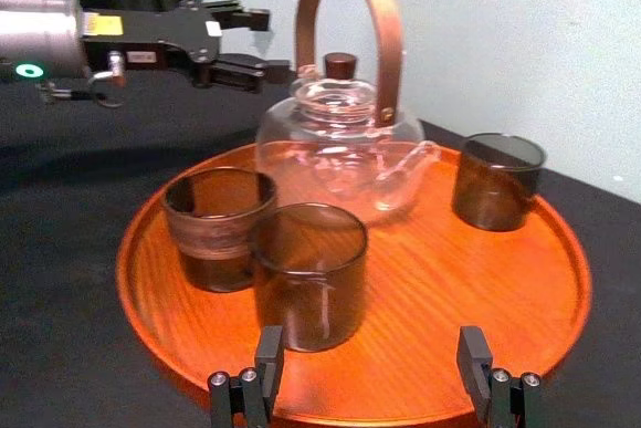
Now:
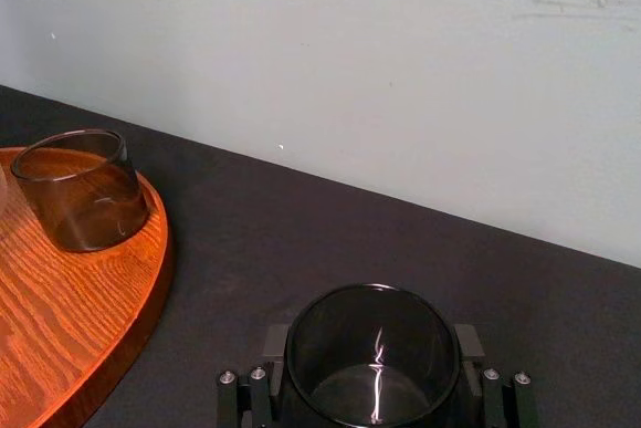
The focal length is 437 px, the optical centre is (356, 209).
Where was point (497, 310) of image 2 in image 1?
out of view
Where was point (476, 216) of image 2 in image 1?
out of view
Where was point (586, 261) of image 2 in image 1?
out of view
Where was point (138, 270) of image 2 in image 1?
[543, 251]
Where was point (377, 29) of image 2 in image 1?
out of view
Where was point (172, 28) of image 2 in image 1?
[547, 57]
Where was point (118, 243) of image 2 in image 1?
[513, 226]
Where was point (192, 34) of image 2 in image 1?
[568, 65]
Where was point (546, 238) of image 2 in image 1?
out of view
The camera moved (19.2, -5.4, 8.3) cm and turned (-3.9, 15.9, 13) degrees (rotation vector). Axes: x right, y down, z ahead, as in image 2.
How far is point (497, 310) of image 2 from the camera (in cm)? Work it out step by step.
Match in image 1: out of view, so can't triangulate
Depth by eye ≈ 26.1 cm
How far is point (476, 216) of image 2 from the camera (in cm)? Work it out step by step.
Match in image 1: out of view, so can't triangulate
Depth by eye ≈ 34.2 cm
